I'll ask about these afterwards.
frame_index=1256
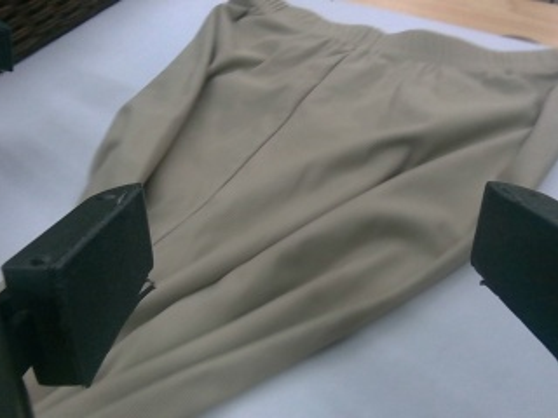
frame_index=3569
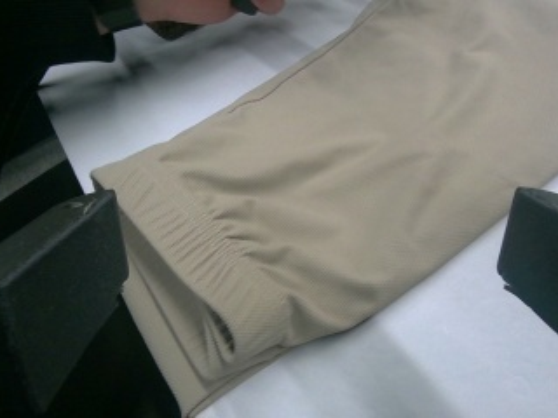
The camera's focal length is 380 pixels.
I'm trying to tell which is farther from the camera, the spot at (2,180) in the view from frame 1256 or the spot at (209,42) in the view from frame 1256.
the spot at (209,42) in the view from frame 1256
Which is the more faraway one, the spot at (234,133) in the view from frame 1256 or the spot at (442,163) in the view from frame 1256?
the spot at (234,133) in the view from frame 1256
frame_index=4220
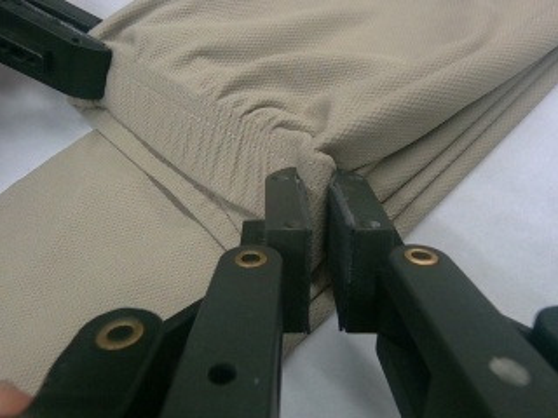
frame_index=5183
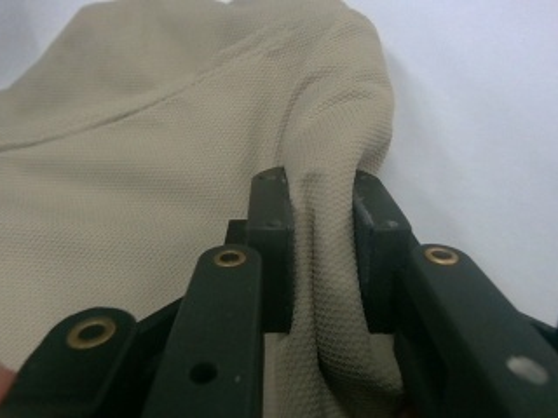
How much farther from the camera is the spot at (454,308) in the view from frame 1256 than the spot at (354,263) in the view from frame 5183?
0.080 m
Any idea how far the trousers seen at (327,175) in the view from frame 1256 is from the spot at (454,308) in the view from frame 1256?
0.098 m
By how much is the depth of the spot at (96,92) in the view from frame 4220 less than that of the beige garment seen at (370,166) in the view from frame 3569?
0.053 m
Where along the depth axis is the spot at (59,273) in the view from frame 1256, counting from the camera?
0.061 m
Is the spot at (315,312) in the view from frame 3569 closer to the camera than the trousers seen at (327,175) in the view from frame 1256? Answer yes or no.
yes
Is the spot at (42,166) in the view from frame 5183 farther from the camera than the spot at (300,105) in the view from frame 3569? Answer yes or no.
no
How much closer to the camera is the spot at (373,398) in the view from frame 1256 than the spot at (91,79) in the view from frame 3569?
0.181 m
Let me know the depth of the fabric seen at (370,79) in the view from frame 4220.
0.119 m
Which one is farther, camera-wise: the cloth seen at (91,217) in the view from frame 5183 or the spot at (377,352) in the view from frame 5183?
the cloth seen at (91,217) in the view from frame 5183
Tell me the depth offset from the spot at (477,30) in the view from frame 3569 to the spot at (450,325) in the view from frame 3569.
-0.116 m
